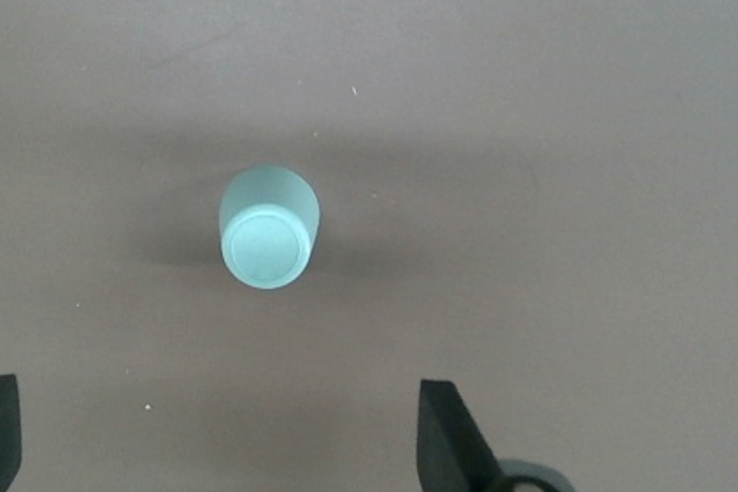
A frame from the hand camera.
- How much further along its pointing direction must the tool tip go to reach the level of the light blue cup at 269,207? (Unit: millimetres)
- ~267 millimetres.
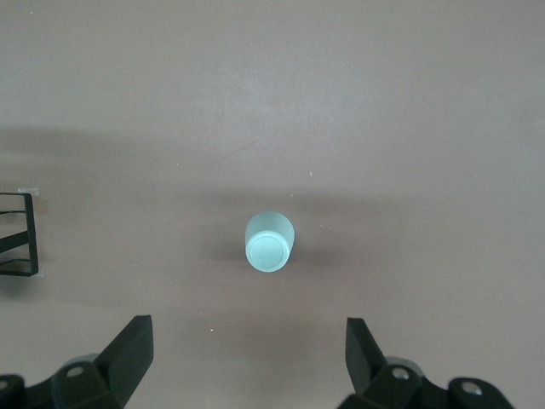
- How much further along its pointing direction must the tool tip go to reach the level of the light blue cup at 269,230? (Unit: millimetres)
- ~265 millimetres.
